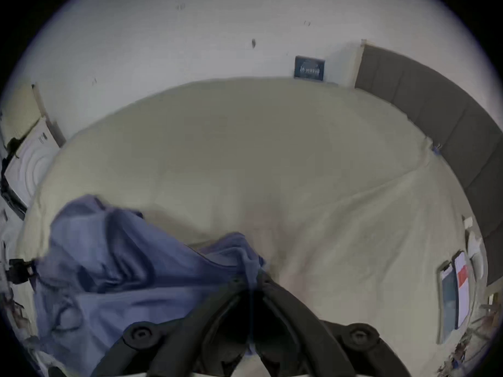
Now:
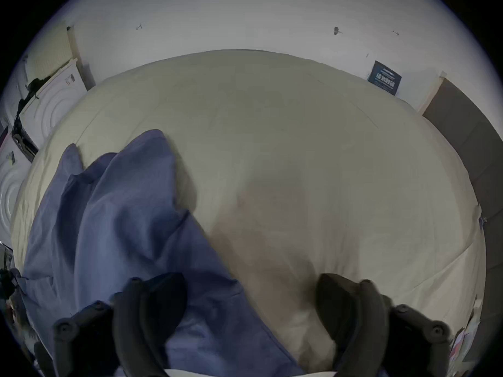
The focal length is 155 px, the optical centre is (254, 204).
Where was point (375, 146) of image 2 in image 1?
[260, 128]
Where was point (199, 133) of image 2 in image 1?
[141, 164]
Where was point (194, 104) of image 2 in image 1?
[138, 148]
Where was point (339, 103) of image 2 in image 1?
[237, 110]
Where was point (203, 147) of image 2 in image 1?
[143, 171]
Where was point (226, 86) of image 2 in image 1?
[157, 130]
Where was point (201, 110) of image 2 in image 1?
[142, 151]
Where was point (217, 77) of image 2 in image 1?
[152, 125]
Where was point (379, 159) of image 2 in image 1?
[262, 135]
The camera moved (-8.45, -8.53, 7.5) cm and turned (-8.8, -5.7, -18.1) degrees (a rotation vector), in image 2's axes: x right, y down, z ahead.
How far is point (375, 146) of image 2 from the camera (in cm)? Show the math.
Same point in image 1: (260, 128)
Lens distortion: too large to triangulate
Depth by eye ≈ 16.8 cm
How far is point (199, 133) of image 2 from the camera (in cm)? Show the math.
Same point in image 1: (141, 164)
Lens distortion: too large to triangulate
Depth by eye ≈ 15.5 cm
